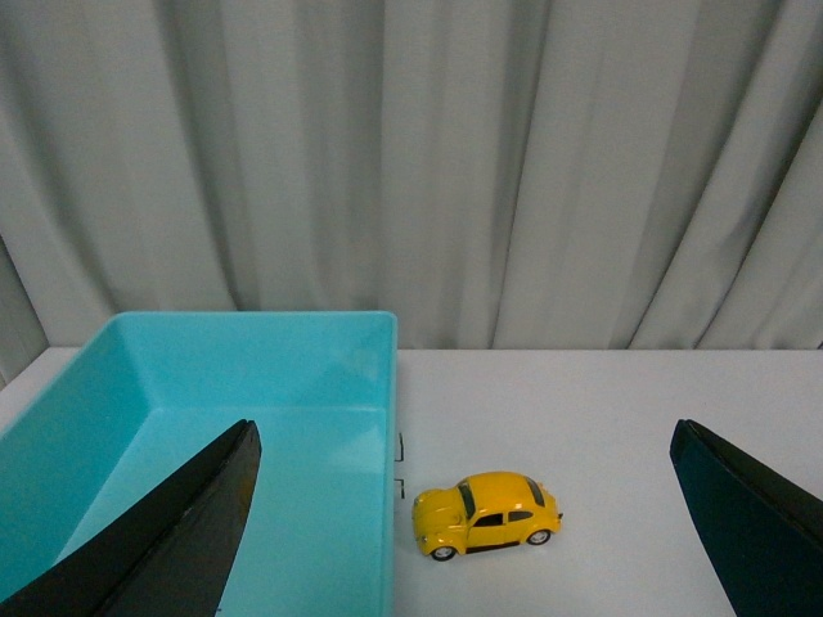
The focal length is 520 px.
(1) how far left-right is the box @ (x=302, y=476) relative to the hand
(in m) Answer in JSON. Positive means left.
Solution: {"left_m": 0.096}
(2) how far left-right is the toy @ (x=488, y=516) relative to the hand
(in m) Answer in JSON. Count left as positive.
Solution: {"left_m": -0.043}
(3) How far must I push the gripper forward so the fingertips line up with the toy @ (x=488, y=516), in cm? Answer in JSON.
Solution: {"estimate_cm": 15.5}
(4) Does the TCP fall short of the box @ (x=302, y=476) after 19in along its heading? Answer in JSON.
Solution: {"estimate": false}
